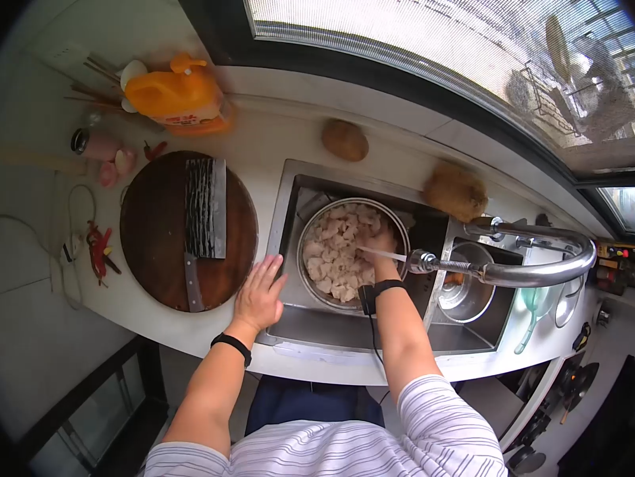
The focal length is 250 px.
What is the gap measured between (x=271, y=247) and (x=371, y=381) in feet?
1.345

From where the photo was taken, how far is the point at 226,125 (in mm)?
441

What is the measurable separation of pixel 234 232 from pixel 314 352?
0.326m

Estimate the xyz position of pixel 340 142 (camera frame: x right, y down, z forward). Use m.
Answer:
(0.042, -0.177, 0.425)

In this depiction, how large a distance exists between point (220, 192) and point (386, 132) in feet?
1.136

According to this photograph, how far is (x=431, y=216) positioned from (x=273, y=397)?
70.0cm

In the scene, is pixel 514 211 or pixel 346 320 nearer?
pixel 514 211

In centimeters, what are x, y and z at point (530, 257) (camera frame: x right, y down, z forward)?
(66.3, 6.4, 54.4)

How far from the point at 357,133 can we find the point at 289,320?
1.696 feet

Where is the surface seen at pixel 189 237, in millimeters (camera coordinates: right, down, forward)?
(-249, -2, 431)

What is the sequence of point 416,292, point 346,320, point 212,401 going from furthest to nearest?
point 346,320
point 416,292
point 212,401

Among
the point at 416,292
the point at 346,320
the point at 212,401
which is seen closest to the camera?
the point at 212,401

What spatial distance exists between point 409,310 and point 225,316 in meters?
0.387

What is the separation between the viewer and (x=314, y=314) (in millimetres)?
714

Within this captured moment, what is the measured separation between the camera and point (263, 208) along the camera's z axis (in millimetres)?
487

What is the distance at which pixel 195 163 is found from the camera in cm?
42.2

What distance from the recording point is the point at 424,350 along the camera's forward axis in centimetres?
36.4

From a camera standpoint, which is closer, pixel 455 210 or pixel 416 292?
pixel 455 210

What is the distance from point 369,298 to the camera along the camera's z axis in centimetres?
52.6

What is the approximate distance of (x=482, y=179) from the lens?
45.5 centimetres

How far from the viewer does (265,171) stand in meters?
0.478

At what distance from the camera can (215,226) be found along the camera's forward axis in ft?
1.436
